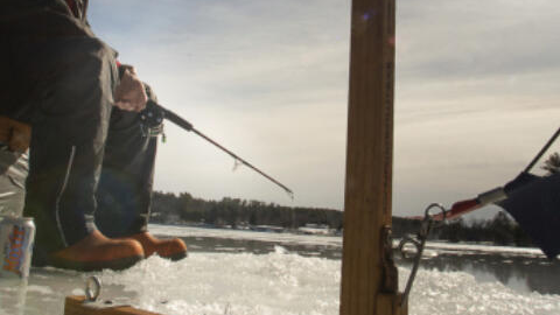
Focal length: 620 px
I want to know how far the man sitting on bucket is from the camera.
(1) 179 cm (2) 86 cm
(1) 179 cm
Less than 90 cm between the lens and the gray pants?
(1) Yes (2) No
(2) No
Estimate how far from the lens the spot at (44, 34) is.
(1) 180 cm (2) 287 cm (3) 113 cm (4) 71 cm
(1) 180 cm
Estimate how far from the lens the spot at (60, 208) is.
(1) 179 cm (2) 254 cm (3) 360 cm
(1) 179 cm
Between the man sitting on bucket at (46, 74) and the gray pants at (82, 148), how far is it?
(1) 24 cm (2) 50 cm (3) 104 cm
(1) 24 cm
